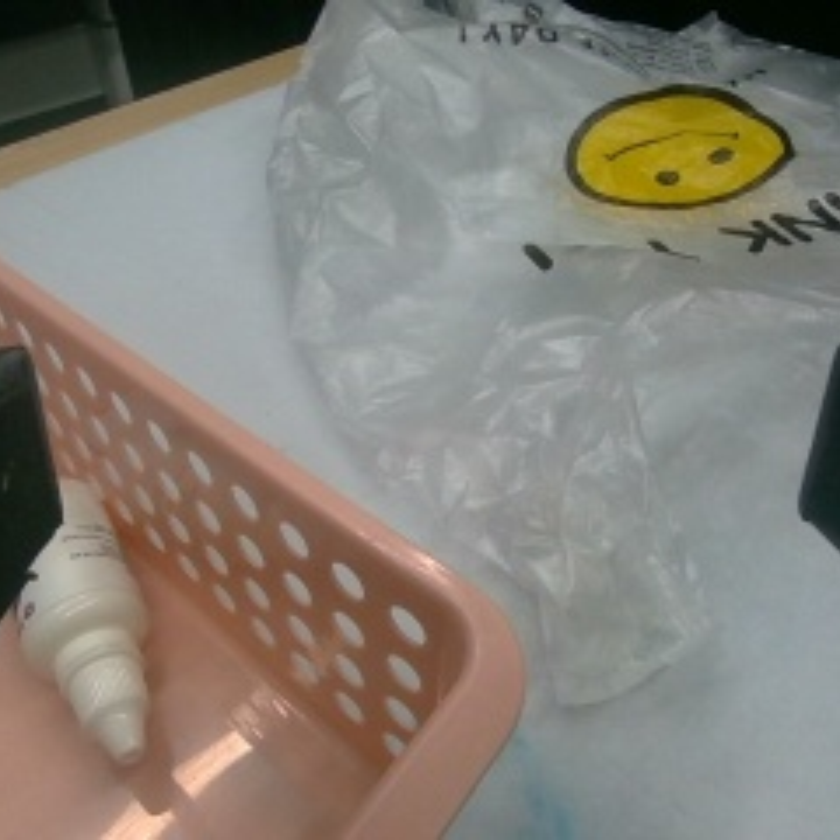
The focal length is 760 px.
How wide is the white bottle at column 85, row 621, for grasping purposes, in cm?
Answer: Roughly 3.0 cm.
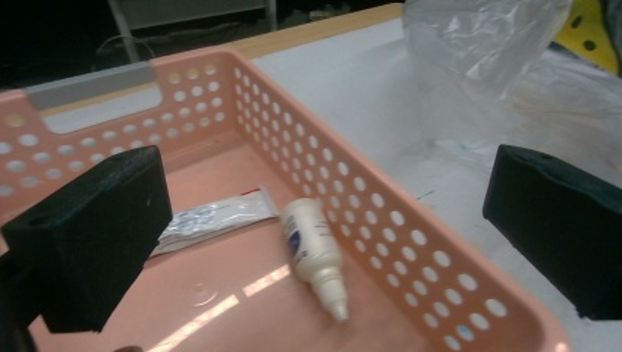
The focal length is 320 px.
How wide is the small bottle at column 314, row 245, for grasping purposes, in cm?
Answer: Roughly 3.1 cm.
